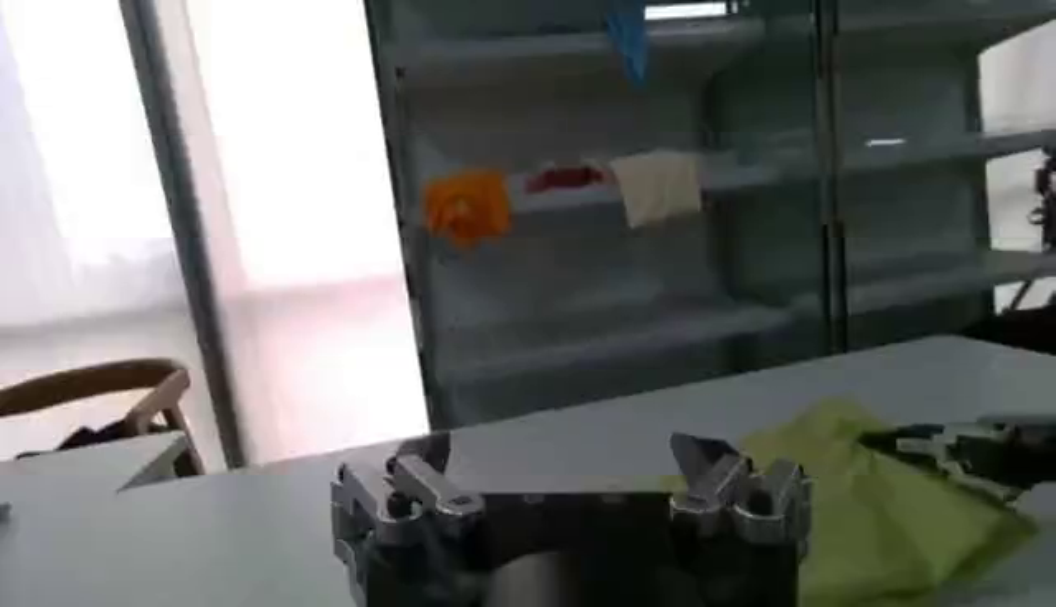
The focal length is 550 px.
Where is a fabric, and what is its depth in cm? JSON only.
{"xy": [657, 177], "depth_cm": 125.4}
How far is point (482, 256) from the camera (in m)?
1.58
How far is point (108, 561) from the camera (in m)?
0.50
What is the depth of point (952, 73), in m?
1.80
